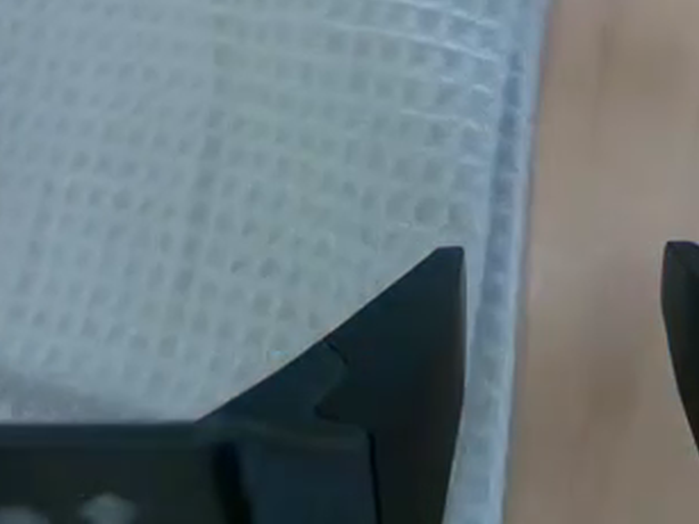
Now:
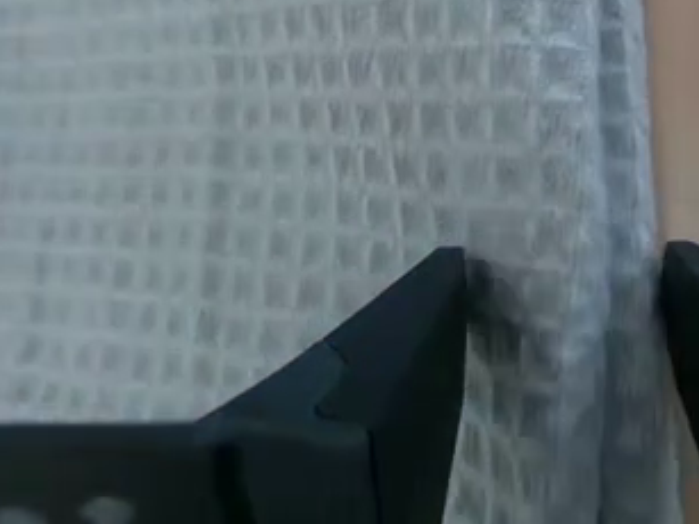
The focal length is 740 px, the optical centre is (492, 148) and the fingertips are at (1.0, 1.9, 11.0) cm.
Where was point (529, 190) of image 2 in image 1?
[438, 218]
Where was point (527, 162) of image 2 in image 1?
[440, 200]
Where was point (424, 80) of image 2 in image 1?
[375, 130]
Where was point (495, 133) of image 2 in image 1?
[420, 176]
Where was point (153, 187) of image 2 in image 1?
[142, 165]
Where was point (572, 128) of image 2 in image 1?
[474, 184]
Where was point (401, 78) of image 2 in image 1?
[359, 125]
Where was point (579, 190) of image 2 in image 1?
[473, 224]
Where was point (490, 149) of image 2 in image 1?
[415, 185]
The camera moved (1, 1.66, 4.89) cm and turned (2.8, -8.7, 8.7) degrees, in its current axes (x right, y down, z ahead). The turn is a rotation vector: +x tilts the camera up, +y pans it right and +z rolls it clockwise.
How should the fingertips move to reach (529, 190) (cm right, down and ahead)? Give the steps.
Match in image 1: (438, 218)
Lens distortion: small
With the camera's turn undone = (438, 218) rotated by (-2.8, 8.7, -8.7) degrees = (564, 254)
Shift in y = 254 - 190 = 64 px
Pixels from centre = 254 - 148 = 106 px
Depth = (focal length × move down - pixels from centre × move ahead) / shift = (740 × 1.66 - 106 × 4.89) / 64 = (1228.4 - 518.34) / 64 = 710.06 / 64 = 11.1 cm
Right of the camera = (x - centre x) × depth / focal length = (529 - 492) × 11.1 / 740 = 0.6 cm
Down from the camera = (y - centre y) × depth / focal length = (190 - 148) × 11.1 / 740 = 0.6 cm
Offset = (right, down, depth) - fingertips = (0.6, 0.6, 11.1) - (1.0, 1.9, 11.0) = (-0.4, -1.3, 0.1) cm
If I closed now, would that point be between the fingertips? maybe
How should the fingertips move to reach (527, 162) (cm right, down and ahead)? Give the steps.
Match in image 1: (440, 200)
Lens distortion: small
With the camera's turn undone = (440, 200) rotated by (-2.8, 8.7, -8.7) degrees = (563, 235)
Shift in y = 235 - 162 = 73 px
Pixels from centre = 235 - 148 = 87 px
Depth = (focal length × move down - pixels from centre × move ahead) / shift = (740 × 1.66 - 87 × 4.89) / 73 = (1228.4 - 425.43) / 73 = 802.97 / 73 = 11.0 cm
Right of the camera = (x - centre x) × depth / focal length = (527 - 492) × 11.0 / 740 = 0.5 cm
Down from the camera = (y - centre y) × depth / focal length = (162 - 148) × 11.0 / 740 = 0.2 cm
Offset = (right, down, depth) - fingertips = (0.5, 0.2, 11.0) - (1.0, 1.9, 11.0) = (-0.5, -1.7, 0.0) cm
If I closed now, would that point be between the fingertips? maybe
